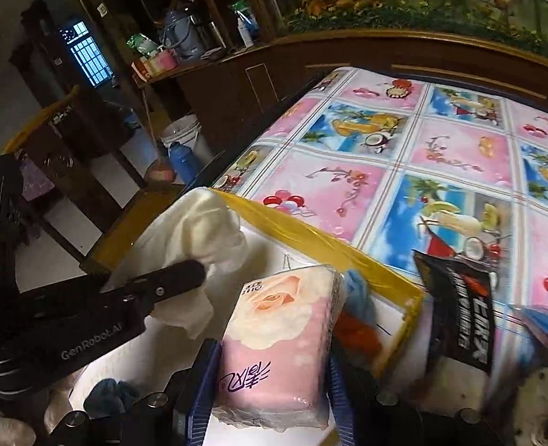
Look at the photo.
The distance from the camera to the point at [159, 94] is 1.74 meters.
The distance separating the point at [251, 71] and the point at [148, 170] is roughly 1.38 meters.
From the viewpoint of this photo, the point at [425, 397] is 0.12 meters away.
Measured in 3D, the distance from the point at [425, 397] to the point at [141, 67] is 2.09 meters.
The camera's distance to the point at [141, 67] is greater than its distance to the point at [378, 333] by 1.42 meters.
